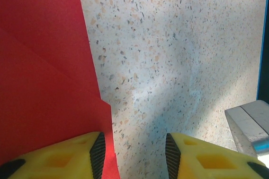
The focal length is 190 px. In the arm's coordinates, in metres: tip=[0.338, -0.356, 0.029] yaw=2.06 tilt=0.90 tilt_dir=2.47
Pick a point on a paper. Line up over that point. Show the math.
Paper: at (33, 79)
Going straight down, the gripper lands at: (112, 130)
Error right in the picture: about -0.040 m
Error up in the picture: about 0.035 m
Picture right, in the arm's axes = (cos(yaw), sin(yaw)) = (cos(2.06), sin(2.06)) = (-0.470, 0.883)
Picture up, in the arm's axes = (-sin(yaw), cos(yaw)) = (-0.883, -0.470)
Move = error right * picture right + error up * picture up = -0.040 * (-0.470, 0.883) + 0.035 * (-0.883, -0.470) = (-0.012, -0.052) m
Goal = tip + move = (0.338, -0.356) + (-0.012, -0.052) = (0.326, -0.408) m
Distance to move = sqrt((-0.012)^2 + (-0.052)^2) = 0.053 m
Lined up to begin with (within 0.02 m)? 0.053 >= 0.02, so no
